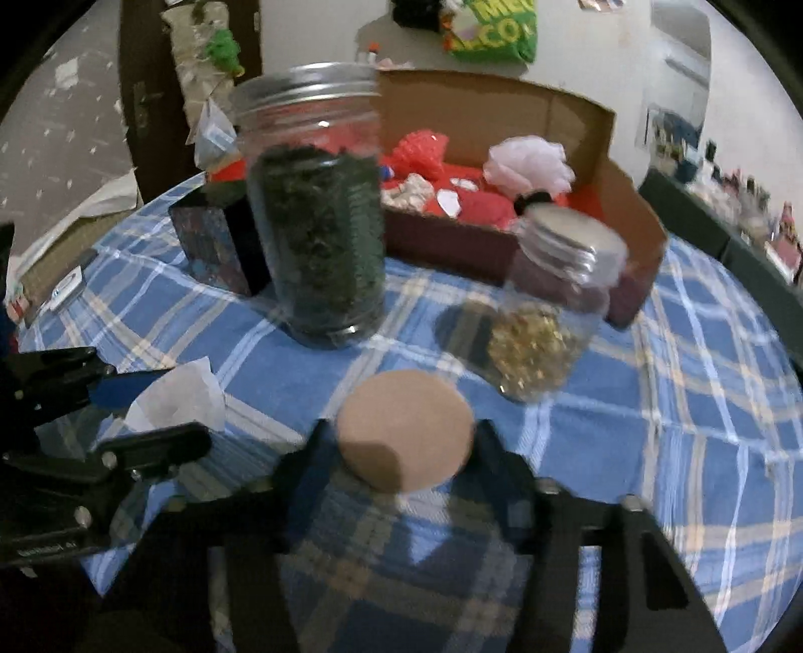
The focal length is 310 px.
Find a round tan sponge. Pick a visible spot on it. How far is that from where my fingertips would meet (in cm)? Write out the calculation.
Where the fingertips would meet: at (404, 433), depth ≈ 12.9 cm
Round tan sponge: at (405, 427), depth ≈ 11.5 cm
Ahead = object depth - fingertip depth = 11.5 - 12.9 = -1.4 cm
Right of the fingertips ≈ 0.0 cm
Down from the fingertips ≈ -0.6 cm
Straight-line distance = √(ahead² + right² + down²) = √((-1.4)² + 0.0² + (-0.6)²) = 1.5 cm
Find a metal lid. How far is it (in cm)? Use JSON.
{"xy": [561, 239], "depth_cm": 8.5}
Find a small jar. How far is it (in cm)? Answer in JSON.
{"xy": [567, 266], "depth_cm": 8.8}
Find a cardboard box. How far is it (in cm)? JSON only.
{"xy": [478, 109], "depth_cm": 29.1}
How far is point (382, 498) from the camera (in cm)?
10.5
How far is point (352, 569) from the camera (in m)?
0.086
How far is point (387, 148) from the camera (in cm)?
37.5
